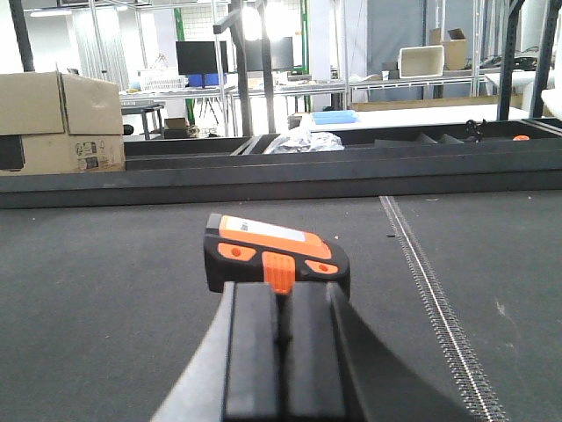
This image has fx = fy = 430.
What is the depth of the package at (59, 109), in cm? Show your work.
Physical size ≈ 21.5 cm
Edges: (58, 73), (62, 173)
Size in the image = √((62 - 58)² + (173 - 73)²) = 100 px
Distance from the camera = focal length × physical size / size in the image = 430 × 21.5 / 100 = 92.5 cm
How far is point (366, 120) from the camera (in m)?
2.14
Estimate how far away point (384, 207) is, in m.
0.81
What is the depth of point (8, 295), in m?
0.59
